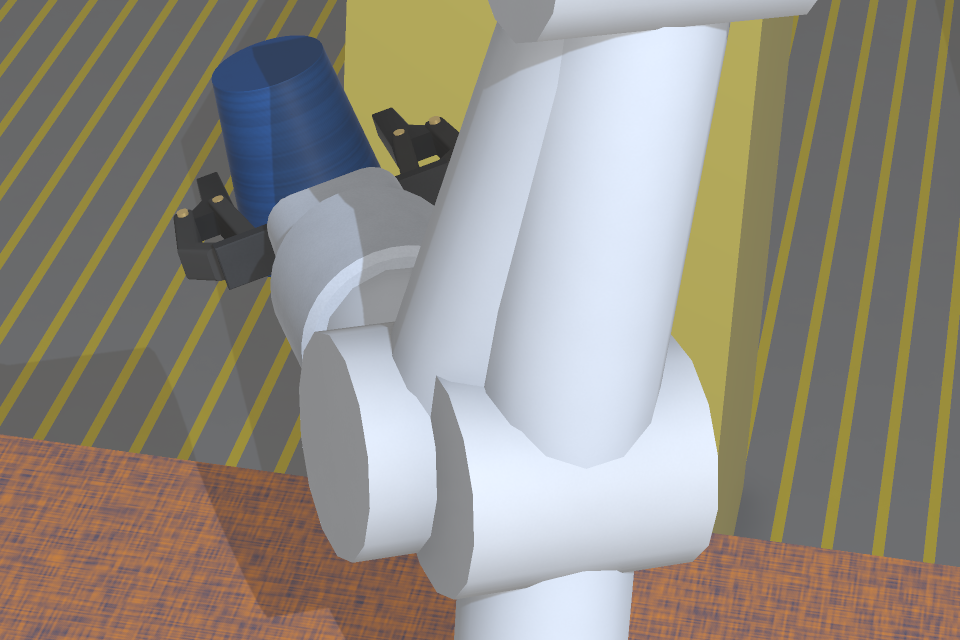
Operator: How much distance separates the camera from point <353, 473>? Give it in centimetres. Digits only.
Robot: 107
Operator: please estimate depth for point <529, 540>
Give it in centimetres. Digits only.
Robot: 104
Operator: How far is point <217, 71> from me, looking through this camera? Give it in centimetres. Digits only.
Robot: 132
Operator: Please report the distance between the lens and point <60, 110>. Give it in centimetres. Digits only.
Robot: 311
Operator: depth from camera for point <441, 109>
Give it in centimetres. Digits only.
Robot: 204
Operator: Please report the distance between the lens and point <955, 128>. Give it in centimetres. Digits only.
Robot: 318
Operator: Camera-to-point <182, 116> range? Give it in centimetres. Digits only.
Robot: 311
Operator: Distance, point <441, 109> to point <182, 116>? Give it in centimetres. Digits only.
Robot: 110
